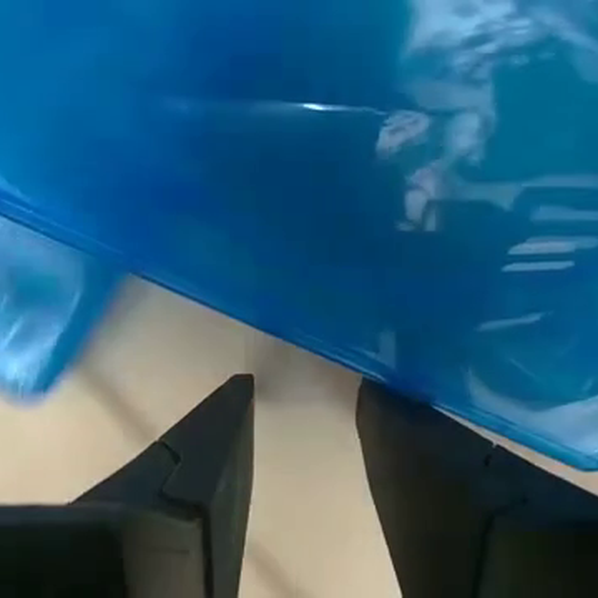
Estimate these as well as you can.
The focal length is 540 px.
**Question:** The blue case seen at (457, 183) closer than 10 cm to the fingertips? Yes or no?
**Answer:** yes

